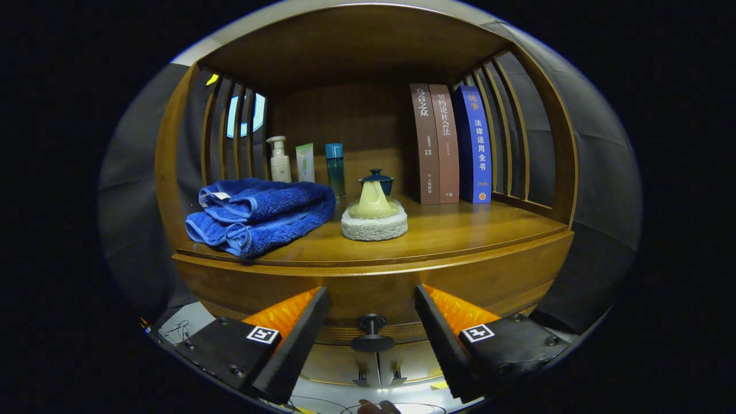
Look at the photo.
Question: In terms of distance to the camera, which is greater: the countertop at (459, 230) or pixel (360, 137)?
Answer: Pixel (360, 137)

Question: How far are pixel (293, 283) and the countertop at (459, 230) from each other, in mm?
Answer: About 177 mm

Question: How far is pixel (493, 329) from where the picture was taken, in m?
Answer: About 0.057 m

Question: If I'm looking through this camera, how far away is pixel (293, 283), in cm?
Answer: About 13.6 cm

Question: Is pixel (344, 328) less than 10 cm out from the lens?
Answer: No

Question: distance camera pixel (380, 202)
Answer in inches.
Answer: About 7.8 in

